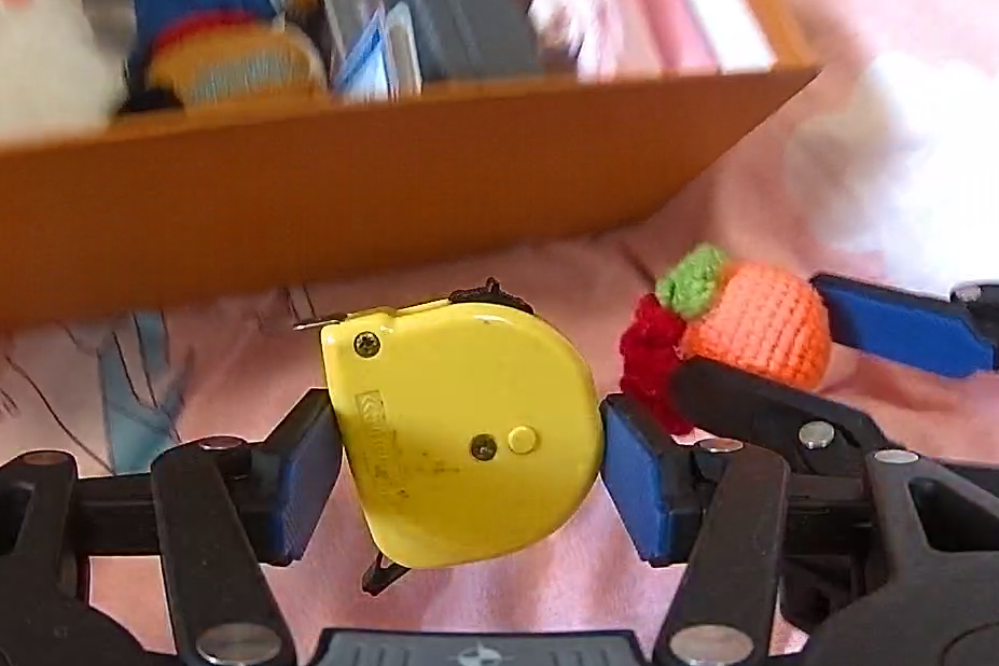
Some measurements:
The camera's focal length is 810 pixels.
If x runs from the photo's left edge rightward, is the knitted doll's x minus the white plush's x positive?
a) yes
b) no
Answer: a
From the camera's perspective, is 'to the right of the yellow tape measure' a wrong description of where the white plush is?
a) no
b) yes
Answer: b
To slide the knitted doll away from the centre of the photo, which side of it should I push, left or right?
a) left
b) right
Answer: b
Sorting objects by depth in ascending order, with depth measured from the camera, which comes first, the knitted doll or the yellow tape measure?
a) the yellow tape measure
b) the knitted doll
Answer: a
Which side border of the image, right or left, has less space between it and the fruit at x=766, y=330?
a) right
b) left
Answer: a
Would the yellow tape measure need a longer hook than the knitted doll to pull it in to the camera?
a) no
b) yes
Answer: a
